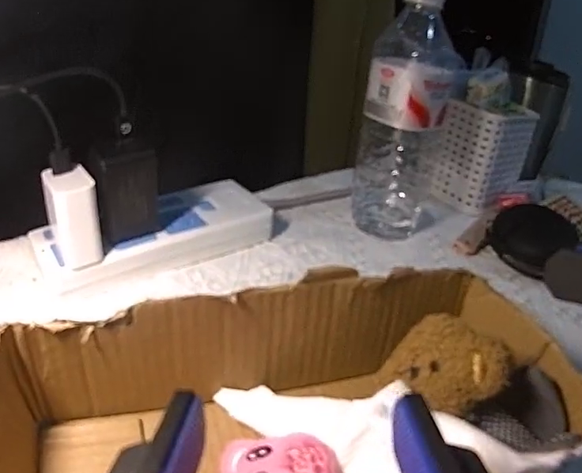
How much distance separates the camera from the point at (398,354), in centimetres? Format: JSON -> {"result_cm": 22.9}
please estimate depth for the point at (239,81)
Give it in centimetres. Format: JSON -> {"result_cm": 92.1}
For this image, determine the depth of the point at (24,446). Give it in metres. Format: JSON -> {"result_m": 0.182}
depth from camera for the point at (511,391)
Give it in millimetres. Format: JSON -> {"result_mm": 219}
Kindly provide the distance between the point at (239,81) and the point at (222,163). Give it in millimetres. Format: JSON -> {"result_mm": 172}
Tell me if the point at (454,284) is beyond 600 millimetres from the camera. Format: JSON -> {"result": false}
